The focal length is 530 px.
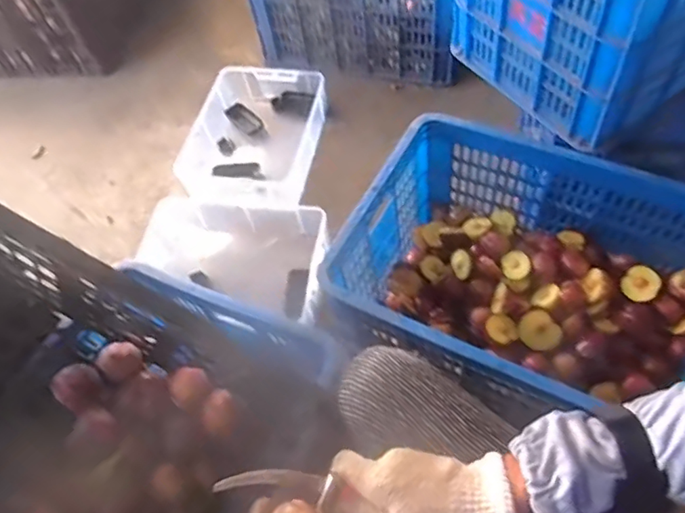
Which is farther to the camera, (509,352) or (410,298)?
(410,298)

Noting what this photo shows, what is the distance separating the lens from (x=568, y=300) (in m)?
0.829

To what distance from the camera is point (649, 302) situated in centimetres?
80.2

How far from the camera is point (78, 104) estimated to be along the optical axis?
144.7 cm

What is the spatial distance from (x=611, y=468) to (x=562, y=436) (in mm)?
37

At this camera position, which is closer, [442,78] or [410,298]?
[410,298]

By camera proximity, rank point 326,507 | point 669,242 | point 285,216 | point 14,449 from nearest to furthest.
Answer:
point 326,507
point 14,449
point 669,242
point 285,216

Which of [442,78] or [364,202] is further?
[442,78]

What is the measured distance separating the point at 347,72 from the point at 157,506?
1.096 m

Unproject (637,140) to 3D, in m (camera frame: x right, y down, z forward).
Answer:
(0.462, -0.182, 0.808)

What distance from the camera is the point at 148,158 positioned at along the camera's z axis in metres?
1.311

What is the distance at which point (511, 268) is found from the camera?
2.850ft

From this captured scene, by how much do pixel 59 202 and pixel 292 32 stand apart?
0.690 m

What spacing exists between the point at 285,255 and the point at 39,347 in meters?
0.515

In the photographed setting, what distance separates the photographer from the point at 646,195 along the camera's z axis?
30.17 inches

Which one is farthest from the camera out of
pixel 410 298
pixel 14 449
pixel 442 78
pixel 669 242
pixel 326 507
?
pixel 442 78

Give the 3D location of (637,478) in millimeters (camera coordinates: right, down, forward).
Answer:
(208, 157, 363)

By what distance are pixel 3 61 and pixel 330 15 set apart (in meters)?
0.948

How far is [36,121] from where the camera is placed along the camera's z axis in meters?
1.442

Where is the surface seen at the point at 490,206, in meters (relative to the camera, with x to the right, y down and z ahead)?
(0.270, -0.092, 0.952)

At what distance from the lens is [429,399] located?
49.8cm

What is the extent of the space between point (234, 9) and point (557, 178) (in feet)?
3.741

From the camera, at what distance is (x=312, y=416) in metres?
0.697
